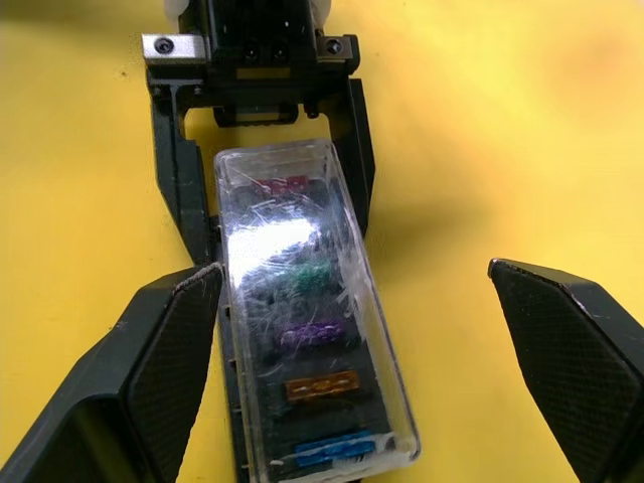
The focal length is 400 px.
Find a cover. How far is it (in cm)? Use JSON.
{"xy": [303, 303], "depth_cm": 11.7}
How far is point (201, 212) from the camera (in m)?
0.130
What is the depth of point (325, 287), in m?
0.121
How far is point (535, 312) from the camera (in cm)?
8.3
